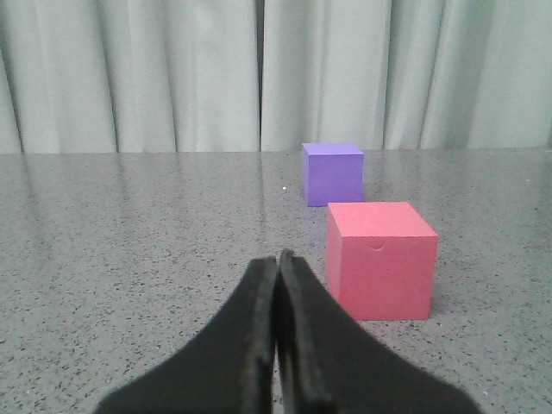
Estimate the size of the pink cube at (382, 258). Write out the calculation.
Physical span ≈ 8.2 cm
Edges: (382, 202), (382, 319)
Apparent span = 319 - 202 = 117 px
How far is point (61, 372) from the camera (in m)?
0.236
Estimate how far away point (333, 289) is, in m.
0.294
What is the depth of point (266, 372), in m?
0.075
